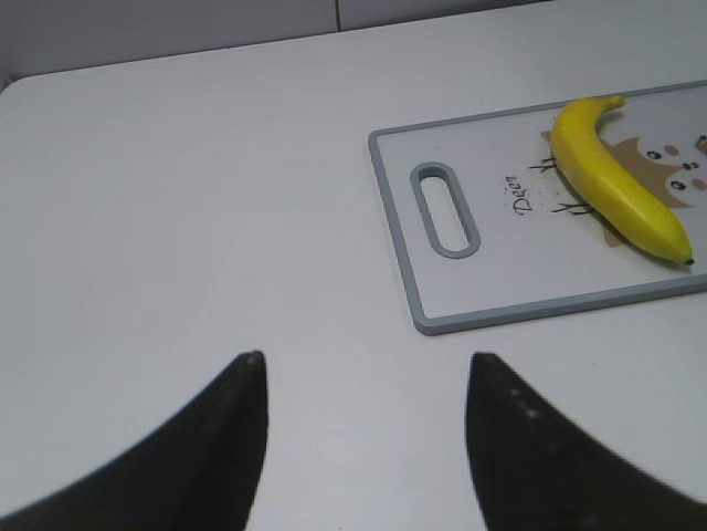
Prompt: How far away from the viewer does the point at (106, 261) sit (metres)?
Response: 0.450 meters

Prompt: In three-dimensional space, how far apart are the point at (45, 72) and the point at (474, 405) (metres)?
Response: 0.704 meters

Prompt: Now find how far the point at (245, 82) is from the point at (619, 160). Report lengths in metres.
Response: 0.392 meters

Prompt: When you look at this picture and think about how far things are from the camera, which would you say is nearer, the point at (474, 405) or the point at (45, 72)?
Response: the point at (474, 405)

Prompt: From the viewpoint of this shot, is the point at (619, 160) under 0.31 meters away?
Response: no

Prompt: Please determine how far apart the point at (375, 74) and the point at (572, 241) are. Report lengths in metres.
Response: 0.298 meters

